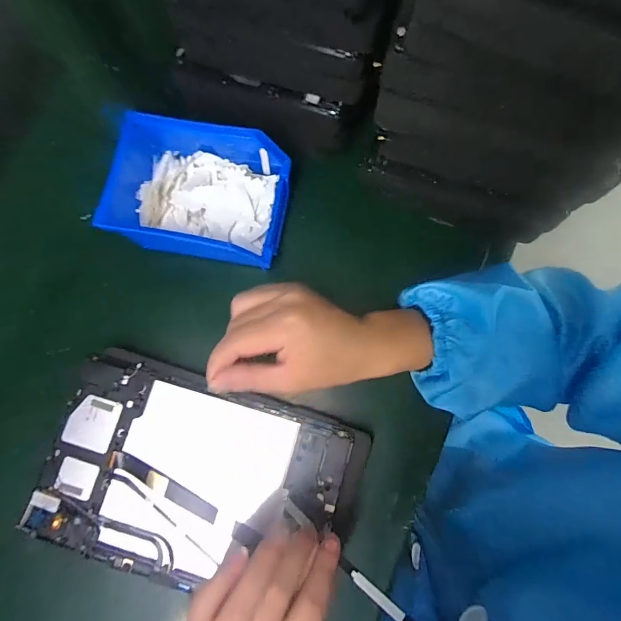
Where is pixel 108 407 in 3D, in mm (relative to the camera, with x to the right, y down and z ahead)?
(-172, 83, 332)

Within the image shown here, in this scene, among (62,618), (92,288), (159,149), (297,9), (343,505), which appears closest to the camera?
(297,9)

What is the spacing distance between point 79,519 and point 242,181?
319 mm

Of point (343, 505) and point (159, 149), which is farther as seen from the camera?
point (159, 149)

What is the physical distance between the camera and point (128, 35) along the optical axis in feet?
0.919

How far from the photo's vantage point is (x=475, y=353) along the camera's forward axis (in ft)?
0.944

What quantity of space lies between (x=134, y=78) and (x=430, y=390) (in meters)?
0.340

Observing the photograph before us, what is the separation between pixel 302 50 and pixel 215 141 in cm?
10.6

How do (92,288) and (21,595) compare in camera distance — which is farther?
(92,288)

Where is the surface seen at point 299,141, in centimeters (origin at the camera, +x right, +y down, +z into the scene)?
(-1.0, -15.2, 34.9)

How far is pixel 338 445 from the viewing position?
1.048ft

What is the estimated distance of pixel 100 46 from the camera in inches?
11.01

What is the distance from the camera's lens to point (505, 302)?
28.2cm

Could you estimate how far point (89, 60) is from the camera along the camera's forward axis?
28.4cm

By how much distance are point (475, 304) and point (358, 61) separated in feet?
0.668

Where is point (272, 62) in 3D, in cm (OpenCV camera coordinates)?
(-3.0, -19.6, 30.8)

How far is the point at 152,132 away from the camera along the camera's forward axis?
34.2 cm

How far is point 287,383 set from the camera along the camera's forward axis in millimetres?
279

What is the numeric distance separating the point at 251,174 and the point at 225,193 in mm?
32

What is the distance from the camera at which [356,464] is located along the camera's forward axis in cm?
32.2

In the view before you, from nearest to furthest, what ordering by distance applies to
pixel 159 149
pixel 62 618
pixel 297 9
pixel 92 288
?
pixel 297 9
pixel 159 149
pixel 62 618
pixel 92 288

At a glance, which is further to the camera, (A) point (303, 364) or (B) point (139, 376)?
(B) point (139, 376)

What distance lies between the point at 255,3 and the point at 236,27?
22 mm
